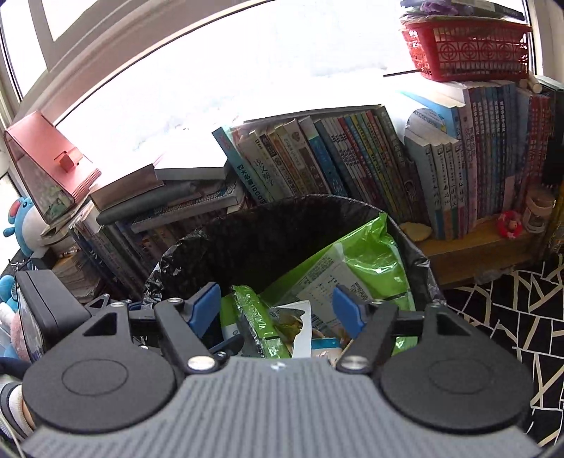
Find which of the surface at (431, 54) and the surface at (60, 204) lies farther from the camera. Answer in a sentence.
Between the surface at (431, 54) and the surface at (60, 204), the object deeper in the scene is the surface at (60, 204).

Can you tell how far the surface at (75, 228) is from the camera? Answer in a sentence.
The surface at (75, 228) is at a depth of 355 mm.

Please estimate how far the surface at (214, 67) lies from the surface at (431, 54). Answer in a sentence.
Going straight from the surface at (214, 67) to the surface at (431, 54) covers 411 mm.

